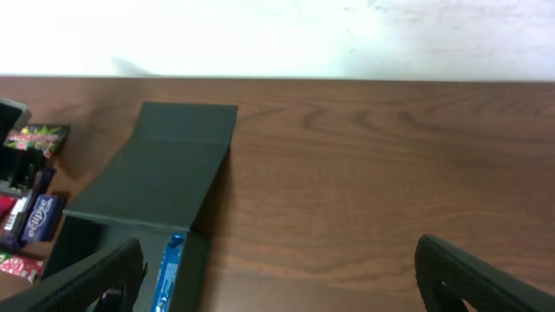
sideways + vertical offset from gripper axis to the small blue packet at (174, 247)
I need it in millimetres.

You'd move 147 millimetres to the left and 222 millimetres down.

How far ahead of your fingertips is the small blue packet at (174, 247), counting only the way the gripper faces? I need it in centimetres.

I'd say 24.2 centimetres.

